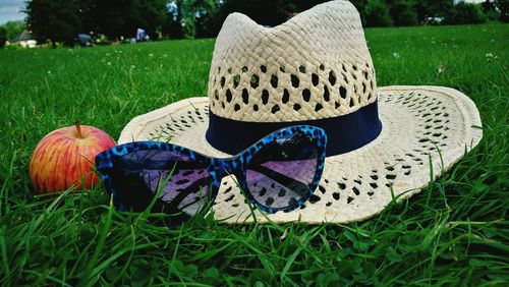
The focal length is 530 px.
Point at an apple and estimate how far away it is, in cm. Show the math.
Location: (67, 158)
Opposite edges: (33, 183), (105, 132)
Size in the image = √((105 − 33)² + (183 − 132)²) = 88 px
Actual size ≈ 6.6 cm
Distance = focal length × actual size / size in the image = 530 × 6.6 / 88 = 39.8 cm
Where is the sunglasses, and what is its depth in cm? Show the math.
Location: (204, 174)
Opposite edges: (104, 182), (322, 166)
Size in the image = √((322 − 104)² + (182 − 166)²) = 219 px
Actual size ≈ 14.3 cm
Distance = focal length × actual size / size in the image = 530 × 14.3 / 219 = 34.6 cm
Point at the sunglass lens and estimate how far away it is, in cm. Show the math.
Location: (161, 181)
Opposite edges: (111, 173), (210, 193)
Size in the image = √((210 − 111)² + (193 − 173)²) = 101 px
Actual size ≈ 6.6 cm
Distance = focal length × actual size / size in the image = 530 × 6.6 / 101 = 34.6 cm
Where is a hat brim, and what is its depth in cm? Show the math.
Location: (347, 174)
Opposite edges: (118, 140), (478, 140)
Size in the image = 478 − 118 = 360 px
Actual size ≈ 27.0 cm
Distance = focal length × actual size / size in the image = 530 × 27.0 / 360 = 39.8 cm
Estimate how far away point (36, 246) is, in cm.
31.6
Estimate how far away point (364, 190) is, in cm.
35.5
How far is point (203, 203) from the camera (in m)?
0.351
